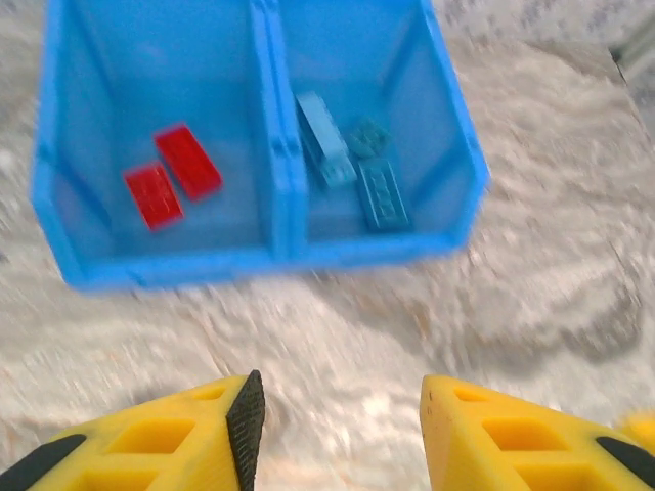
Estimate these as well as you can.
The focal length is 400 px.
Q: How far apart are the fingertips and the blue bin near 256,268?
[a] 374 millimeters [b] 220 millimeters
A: b
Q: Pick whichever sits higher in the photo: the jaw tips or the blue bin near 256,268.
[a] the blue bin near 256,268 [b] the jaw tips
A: a
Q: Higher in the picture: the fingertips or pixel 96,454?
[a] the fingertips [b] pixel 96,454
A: a
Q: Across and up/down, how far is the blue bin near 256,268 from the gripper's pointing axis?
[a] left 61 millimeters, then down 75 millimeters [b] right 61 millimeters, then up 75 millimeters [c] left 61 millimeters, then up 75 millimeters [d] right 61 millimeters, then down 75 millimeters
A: a
